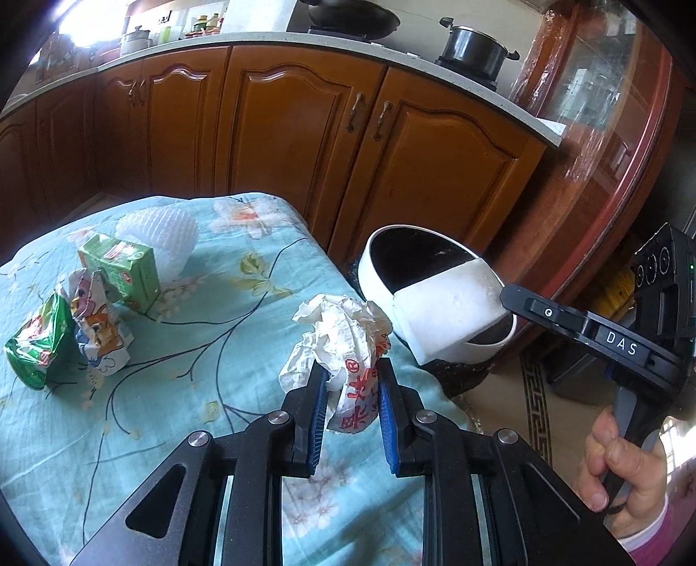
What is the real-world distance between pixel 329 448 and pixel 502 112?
73.4 cm

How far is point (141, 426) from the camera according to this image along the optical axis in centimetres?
12.2

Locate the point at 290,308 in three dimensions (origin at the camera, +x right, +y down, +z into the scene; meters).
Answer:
(-0.051, 0.009, 0.226)

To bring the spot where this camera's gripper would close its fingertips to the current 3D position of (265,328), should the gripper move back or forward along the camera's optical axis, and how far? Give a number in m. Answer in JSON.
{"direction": "forward", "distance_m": 0.076}

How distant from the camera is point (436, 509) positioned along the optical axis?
1.70 inches

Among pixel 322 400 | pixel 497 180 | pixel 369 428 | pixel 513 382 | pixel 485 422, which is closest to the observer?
pixel 322 400

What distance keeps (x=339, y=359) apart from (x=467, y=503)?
0.07 m

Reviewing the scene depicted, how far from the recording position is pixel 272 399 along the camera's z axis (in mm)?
168

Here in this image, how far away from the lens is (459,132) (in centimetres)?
54.0

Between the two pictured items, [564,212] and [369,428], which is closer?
[369,428]

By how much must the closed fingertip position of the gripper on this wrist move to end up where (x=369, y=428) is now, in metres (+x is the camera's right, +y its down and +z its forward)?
(0.013, 0.055, 0.041)

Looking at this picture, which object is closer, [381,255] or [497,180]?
[381,255]

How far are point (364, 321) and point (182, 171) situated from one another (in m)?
1.01

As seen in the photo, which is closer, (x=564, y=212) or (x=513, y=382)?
(x=564, y=212)

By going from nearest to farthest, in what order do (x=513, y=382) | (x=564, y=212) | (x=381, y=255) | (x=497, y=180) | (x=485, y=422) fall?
(x=381, y=255)
(x=564, y=212)
(x=497, y=180)
(x=485, y=422)
(x=513, y=382)

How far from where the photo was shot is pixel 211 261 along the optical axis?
0.24 m

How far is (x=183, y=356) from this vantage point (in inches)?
6.63

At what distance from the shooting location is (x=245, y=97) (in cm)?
57.1

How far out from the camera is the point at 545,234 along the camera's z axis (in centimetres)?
57.2

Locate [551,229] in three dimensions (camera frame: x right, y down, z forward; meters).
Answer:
(0.522, -0.177, 0.547)

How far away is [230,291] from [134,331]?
0.310 feet

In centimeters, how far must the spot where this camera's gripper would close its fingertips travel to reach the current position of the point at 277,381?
7.4

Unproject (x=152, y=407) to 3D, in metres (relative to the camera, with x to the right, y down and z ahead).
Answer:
(-0.133, 0.073, 0.135)

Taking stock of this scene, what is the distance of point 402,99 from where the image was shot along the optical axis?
1.699ft

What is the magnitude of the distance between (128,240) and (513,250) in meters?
0.89

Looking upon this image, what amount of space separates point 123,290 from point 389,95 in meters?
0.66

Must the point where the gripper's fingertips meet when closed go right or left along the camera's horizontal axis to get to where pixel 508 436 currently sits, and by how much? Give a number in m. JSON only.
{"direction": "right", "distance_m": 0.046}
